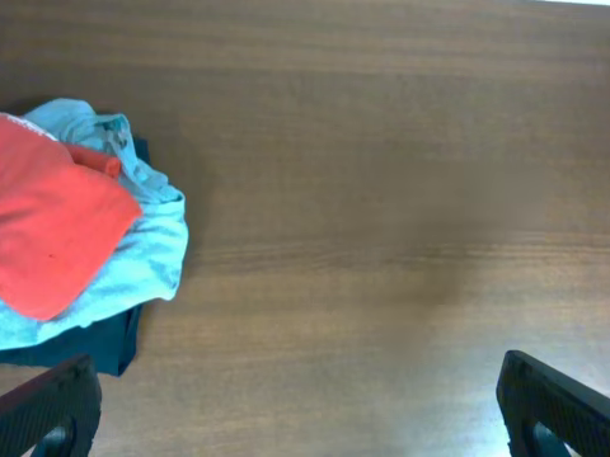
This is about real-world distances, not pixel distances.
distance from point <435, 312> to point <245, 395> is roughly twenty-five centimetres
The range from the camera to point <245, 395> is forty-six centimetres.
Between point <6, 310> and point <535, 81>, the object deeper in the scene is point <535, 81>.
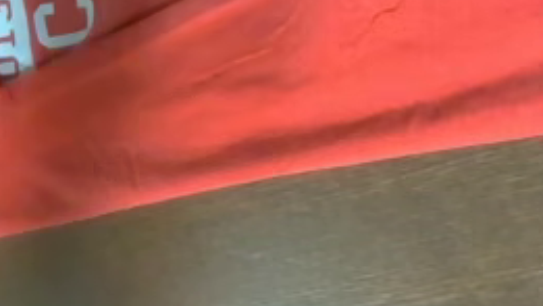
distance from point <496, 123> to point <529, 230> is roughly five centimetres
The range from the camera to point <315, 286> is thirty-seven centimetres.
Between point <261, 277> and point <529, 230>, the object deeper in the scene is point <261, 277>.
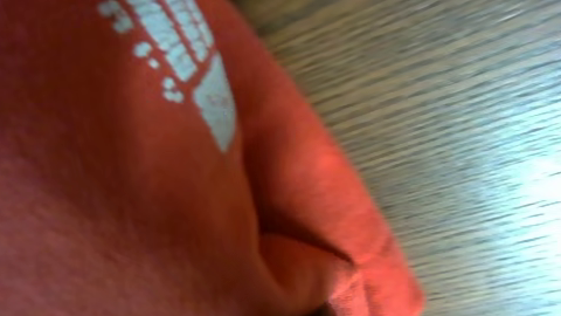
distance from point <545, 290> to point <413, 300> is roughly four centimetres
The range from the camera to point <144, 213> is nine centimetres.
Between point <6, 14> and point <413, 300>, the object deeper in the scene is point <413, 300>.
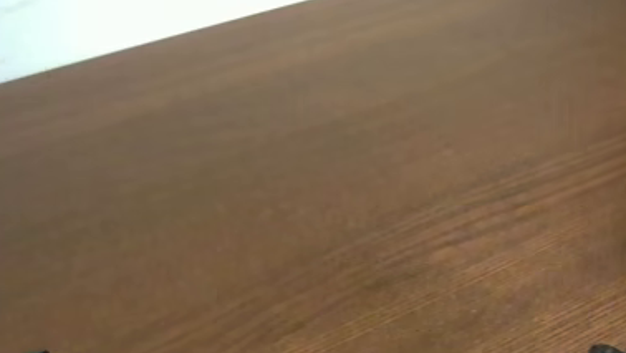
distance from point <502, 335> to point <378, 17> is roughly forty-one centimetres
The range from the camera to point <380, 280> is thirty centimetres.
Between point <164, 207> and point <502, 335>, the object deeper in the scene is point <164, 207>.
